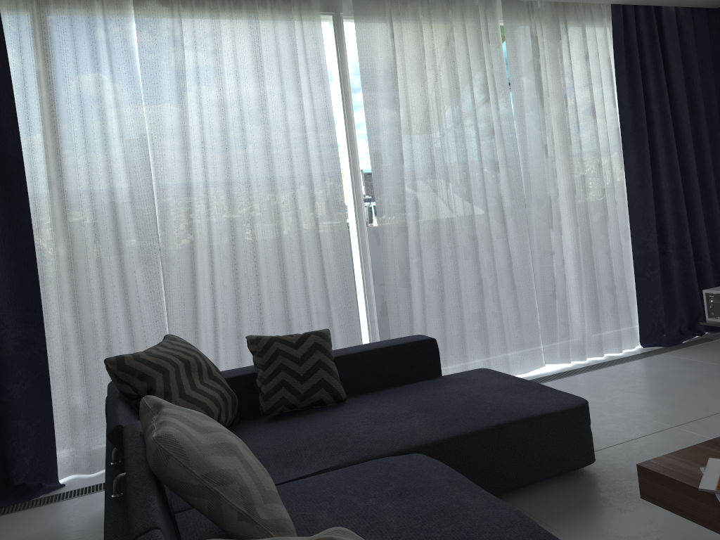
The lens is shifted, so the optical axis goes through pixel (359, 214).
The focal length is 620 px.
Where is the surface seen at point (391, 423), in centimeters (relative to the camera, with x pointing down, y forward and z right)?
(83, 248, 12)

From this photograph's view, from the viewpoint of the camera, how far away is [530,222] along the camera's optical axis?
14.0ft

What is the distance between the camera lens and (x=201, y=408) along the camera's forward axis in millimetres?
2395

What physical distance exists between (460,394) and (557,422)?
449mm

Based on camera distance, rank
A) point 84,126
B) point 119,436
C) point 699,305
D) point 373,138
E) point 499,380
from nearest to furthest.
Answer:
1. point 119,436
2. point 499,380
3. point 84,126
4. point 373,138
5. point 699,305

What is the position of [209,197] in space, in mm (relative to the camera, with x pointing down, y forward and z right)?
(-94, 3518, -850)

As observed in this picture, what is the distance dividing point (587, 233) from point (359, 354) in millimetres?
2176

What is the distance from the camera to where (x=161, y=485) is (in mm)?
1632

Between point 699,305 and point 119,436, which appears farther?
point 699,305

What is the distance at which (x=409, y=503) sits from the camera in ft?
5.86

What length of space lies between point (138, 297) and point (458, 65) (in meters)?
2.50

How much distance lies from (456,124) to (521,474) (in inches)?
90.5

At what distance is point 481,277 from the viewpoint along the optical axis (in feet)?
13.3

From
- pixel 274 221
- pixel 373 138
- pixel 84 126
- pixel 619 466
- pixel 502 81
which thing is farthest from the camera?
pixel 502 81

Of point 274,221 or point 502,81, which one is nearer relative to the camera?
point 274,221

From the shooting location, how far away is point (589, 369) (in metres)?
4.16

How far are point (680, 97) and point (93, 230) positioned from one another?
4.29 meters

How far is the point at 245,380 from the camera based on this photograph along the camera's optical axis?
114 inches

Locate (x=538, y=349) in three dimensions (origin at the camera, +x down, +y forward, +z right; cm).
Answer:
(92, 423, 122)

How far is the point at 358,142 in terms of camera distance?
4067 millimetres

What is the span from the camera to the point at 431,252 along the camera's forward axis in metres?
3.97

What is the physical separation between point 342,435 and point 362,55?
2375 millimetres

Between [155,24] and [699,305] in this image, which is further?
[699,305]
